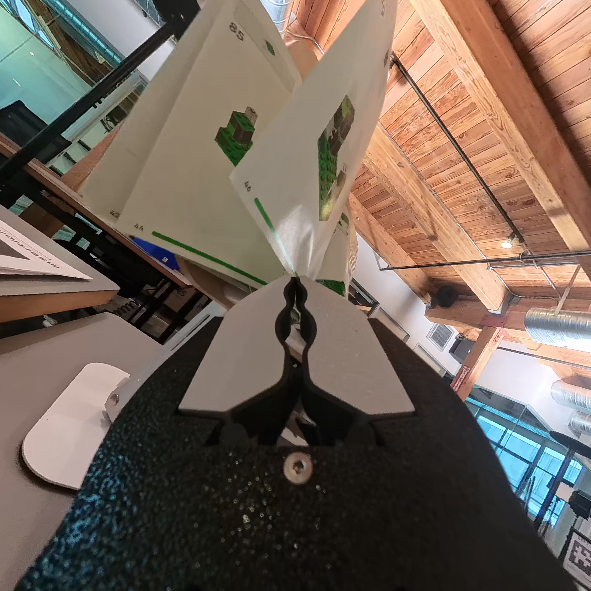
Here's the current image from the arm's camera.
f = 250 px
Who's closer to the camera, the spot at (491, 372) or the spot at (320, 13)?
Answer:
the spot at (320, 13)
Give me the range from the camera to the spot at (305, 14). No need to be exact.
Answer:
roughly 8 ft
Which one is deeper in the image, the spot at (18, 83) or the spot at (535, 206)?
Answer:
the spot at (18, 83)
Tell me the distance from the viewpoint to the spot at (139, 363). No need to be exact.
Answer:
roughly 1 ft
